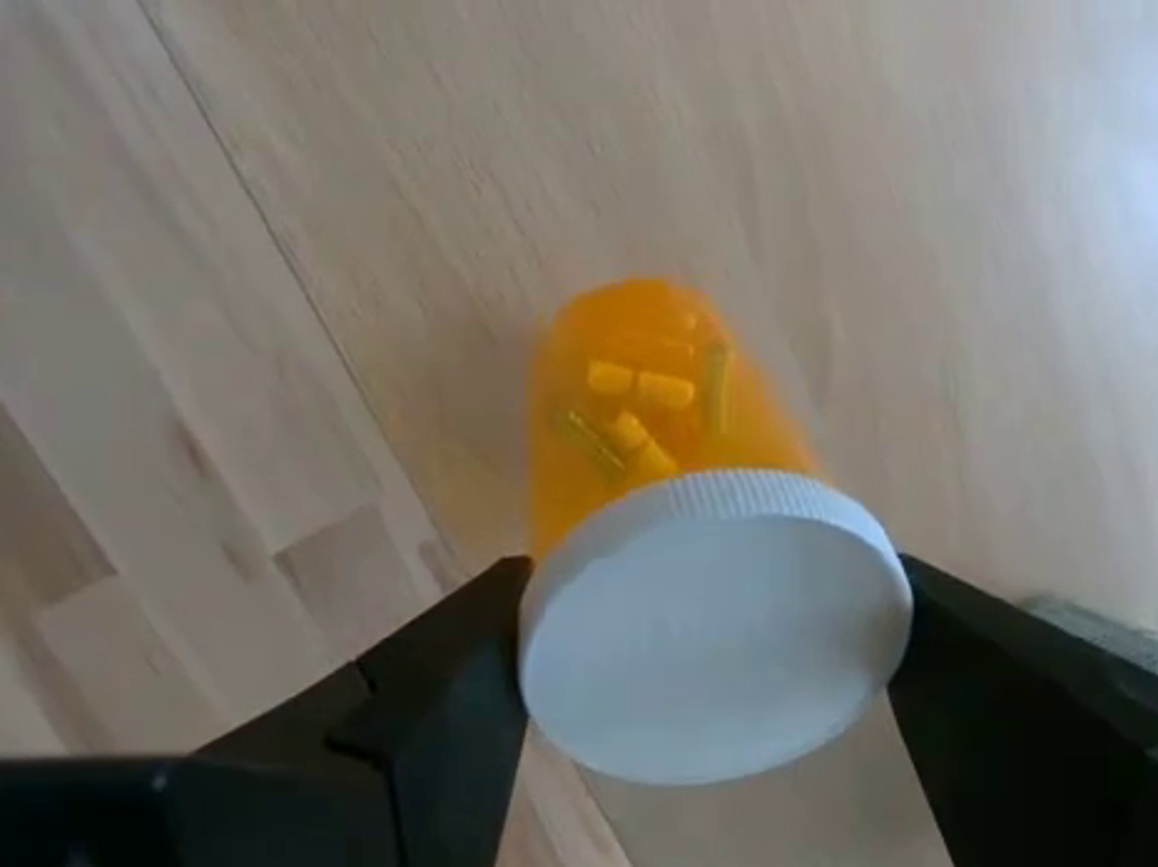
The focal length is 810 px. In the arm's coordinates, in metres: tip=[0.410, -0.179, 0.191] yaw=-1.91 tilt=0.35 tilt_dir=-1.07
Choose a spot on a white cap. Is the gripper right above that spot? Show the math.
White cap: pixel (715, 611)
Spot straight below the gripper: (720, 586)
Offset right in the picture ≈ -0.009 m
Offset up in the picture ≈ 0.004 m
Picture right, in the arm's axes = (cos(yaw), sin(yaw)) = (cos(-1.91), sin(-1.91)) = (-0.333, -0.943)
Picture up, in the arm's axes = (-sin(yaw), cos(yaw)) = (0.943, -0.333)
Move = offset right × picture right + offset up × picture up = -0.009 × (-0.333, -0.943) + 0.004 × (0.943, -0.333) = (0.007, 0.007) m
New position = tip + move = (0.410, -0.179) + (0.007, 0.007) = (0.417, -0.172) m
Length of the move = √(0.007² + 0.007²) = 0.010 m
Lined up (within 0.02 m)? 0.010 < 0.02, so yes
